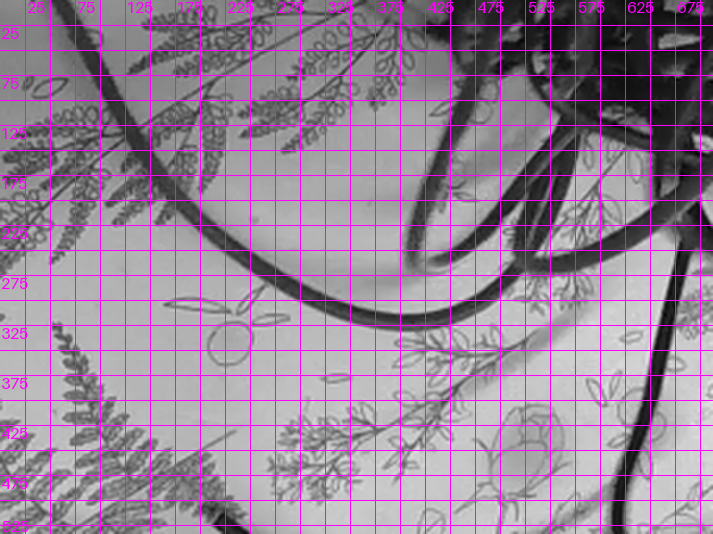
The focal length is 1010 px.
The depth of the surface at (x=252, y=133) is eighteen centimetres.
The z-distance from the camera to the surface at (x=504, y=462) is twenty centimetres.
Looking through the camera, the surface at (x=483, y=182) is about nineteen centimetres away.
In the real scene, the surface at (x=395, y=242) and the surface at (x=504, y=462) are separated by five centimetres, point to point.
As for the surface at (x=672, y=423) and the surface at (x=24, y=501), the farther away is the surface at (x=672, y=423).
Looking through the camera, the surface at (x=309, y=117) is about eighteen centimetres away.
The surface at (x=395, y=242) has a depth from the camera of nineteen centimetres.
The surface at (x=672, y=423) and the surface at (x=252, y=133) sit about eleven centimetres from each other.
